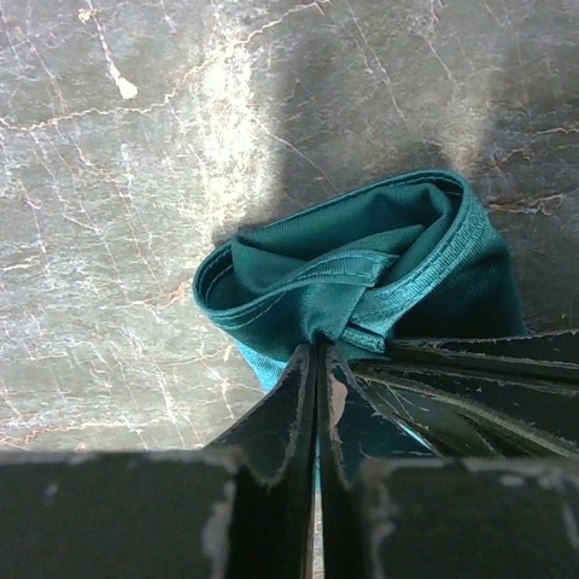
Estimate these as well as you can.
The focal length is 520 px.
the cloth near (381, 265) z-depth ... 5.1 inches.
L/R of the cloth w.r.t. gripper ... Right.
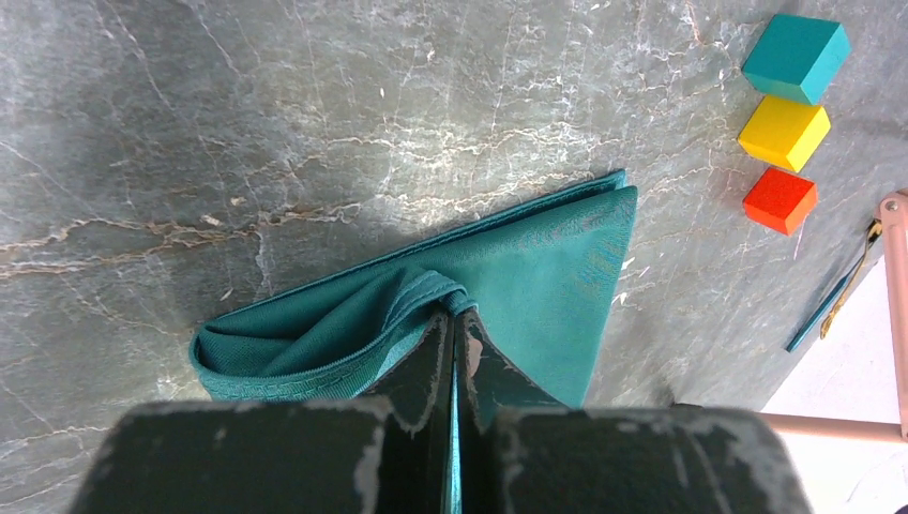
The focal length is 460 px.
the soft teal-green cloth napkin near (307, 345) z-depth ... 5.1 inches.
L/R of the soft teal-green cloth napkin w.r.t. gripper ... Left.
